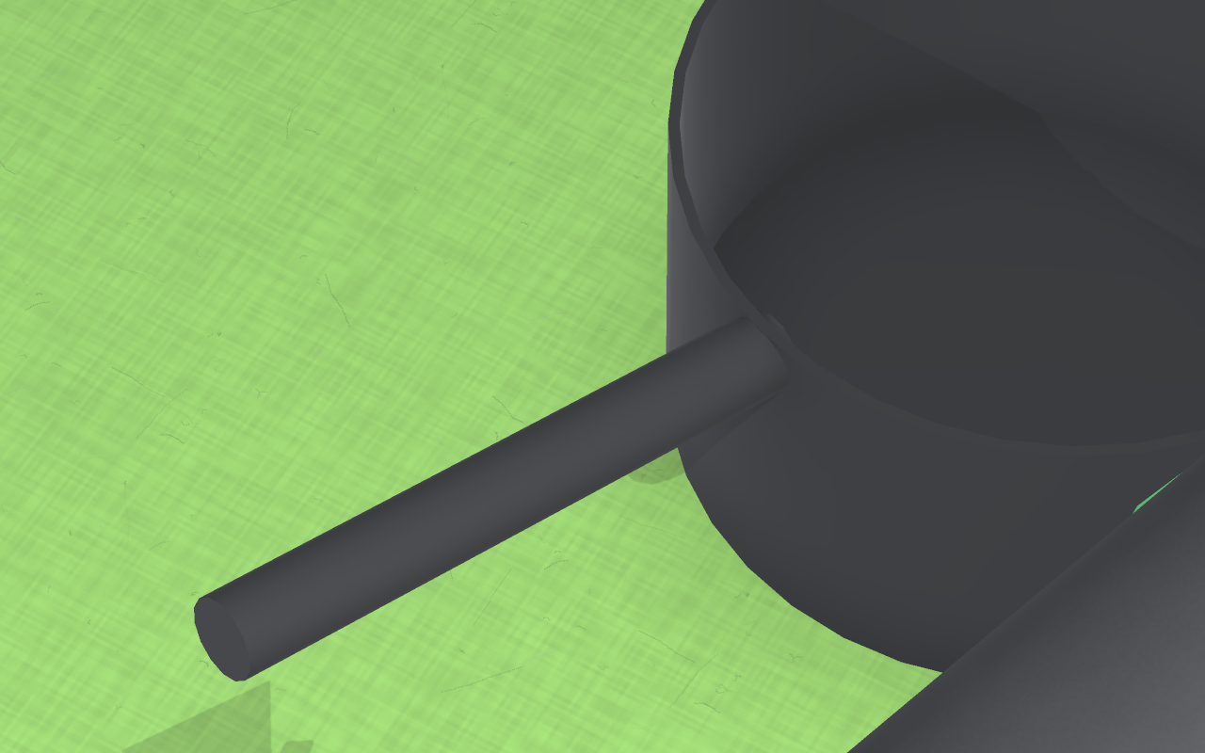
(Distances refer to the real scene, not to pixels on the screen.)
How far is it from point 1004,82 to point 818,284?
0.278 ft

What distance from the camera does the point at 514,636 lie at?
1.21m

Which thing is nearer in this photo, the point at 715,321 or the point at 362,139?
the point at 715,321

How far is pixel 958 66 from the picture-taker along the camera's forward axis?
1288mm

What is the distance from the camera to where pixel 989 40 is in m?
1.28

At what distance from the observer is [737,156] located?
1258 millimetres

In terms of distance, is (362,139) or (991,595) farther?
(362,139)

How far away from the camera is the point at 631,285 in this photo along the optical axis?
1.27 m

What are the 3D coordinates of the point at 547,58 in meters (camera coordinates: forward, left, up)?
(1.318, 0.016, 0.093)

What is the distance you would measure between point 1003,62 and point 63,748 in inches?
13.18

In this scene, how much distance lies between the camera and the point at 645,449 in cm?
110.3

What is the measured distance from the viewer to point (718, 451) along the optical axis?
3.919 feet

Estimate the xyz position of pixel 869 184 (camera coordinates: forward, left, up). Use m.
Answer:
(1.289, -0.077, 0.055)

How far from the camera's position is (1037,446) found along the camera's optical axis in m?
1.11

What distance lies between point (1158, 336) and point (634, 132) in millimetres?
164

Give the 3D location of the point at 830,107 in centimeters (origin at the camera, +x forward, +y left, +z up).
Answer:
(128.2, -6.5, 7.7)

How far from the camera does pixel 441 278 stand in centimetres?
127.3

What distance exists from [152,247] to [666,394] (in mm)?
227

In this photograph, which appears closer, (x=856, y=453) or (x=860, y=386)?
(x=856, y=453)

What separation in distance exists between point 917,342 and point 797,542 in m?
0.10

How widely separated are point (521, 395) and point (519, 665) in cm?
8.7
